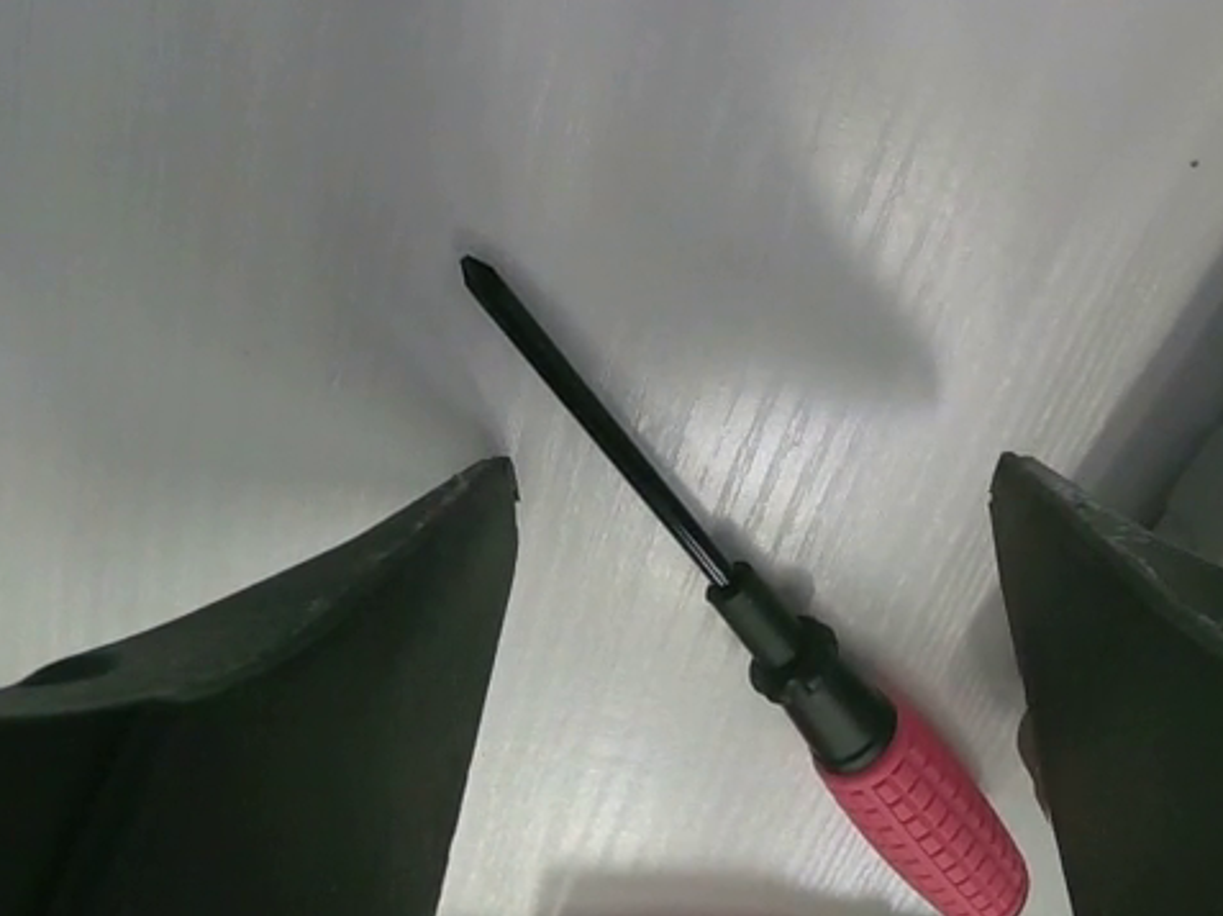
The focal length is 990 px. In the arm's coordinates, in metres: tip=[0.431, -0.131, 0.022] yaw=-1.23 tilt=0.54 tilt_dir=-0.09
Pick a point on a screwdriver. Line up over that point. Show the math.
Screwdriver: at (760, 619)
Spot straight below the gripper: (739, 457)
Error right in the picture ≈ 0.002 m
Error up in the picture ≈ -0.028 m
Picture right, in the arm's axes = (cos(yaw), sin(yaw)) = (cos(-1.23), sin(-1.23)) = (0.334, -0.942)
Picture up, in the arm's axes = (-sin(yaw), cos(yaw)) = (0.942, 0.334)
Move = error right * picture right + error up * picture up = 0.002 * (0.334, -0.942) + (-0.028) * (0.942, 0.334) = (-0.026, -0.011) m
Goal = tip + move = (0.431, -0.131) + (-0.026, -0.011) = (0.405, -0.142) m
Length of the move = sqrt((-0.026)^2 + (-0.011)^2) = 0.028 m
Lined up before moving (within 0.02 m)? 0.028 >= 0.02, so no
